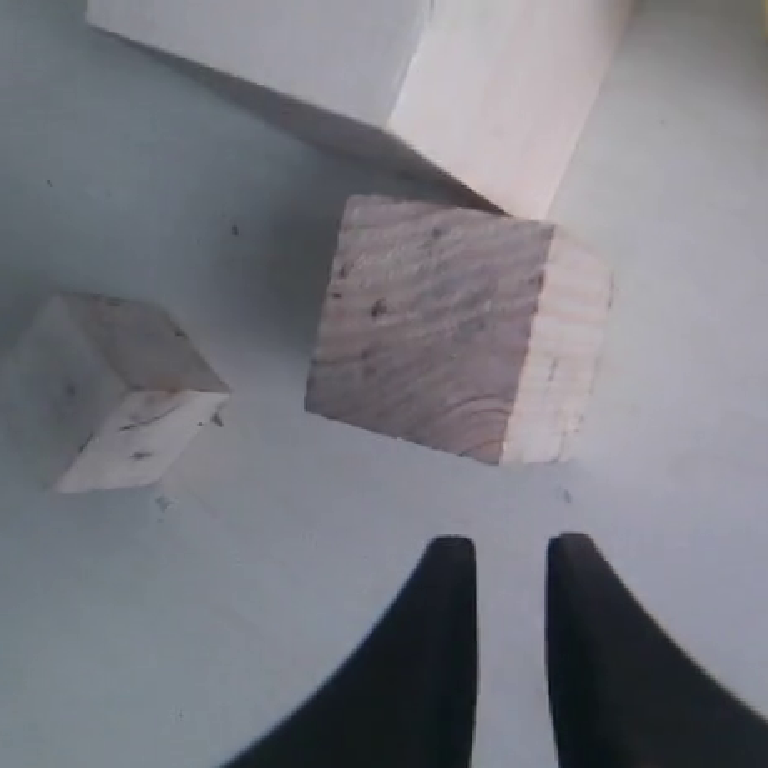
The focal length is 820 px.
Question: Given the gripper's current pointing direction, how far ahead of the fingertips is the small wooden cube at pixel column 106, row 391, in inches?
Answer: 3.9 inches in the pointing direction.

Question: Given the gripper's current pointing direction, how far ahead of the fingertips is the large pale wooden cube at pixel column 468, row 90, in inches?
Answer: 2.5 inches in the pointing direction.

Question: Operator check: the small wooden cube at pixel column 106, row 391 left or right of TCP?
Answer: Looks like left.

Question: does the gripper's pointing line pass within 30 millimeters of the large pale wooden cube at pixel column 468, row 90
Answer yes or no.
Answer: no

